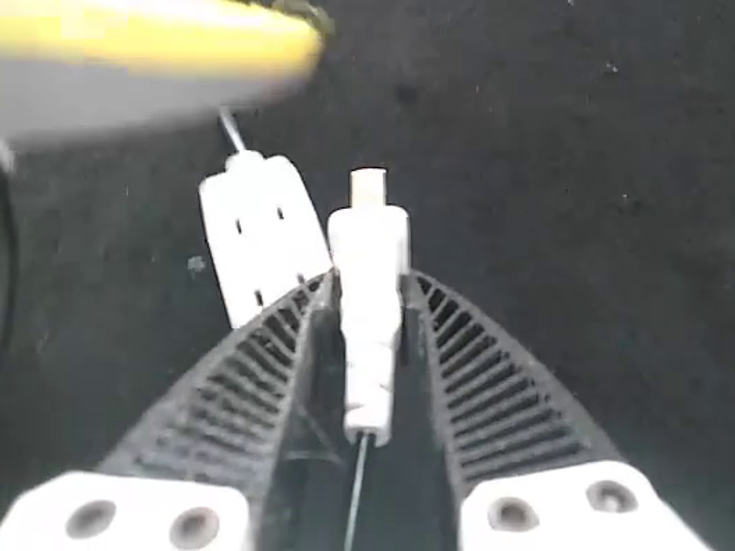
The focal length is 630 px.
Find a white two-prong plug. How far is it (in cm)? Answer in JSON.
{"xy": [369, 302], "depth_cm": 11.8}
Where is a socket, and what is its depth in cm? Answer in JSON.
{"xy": [262, 233], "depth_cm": 17.6}
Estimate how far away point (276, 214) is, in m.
0.178
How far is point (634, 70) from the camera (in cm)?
20.8
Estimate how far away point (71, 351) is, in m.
0.184
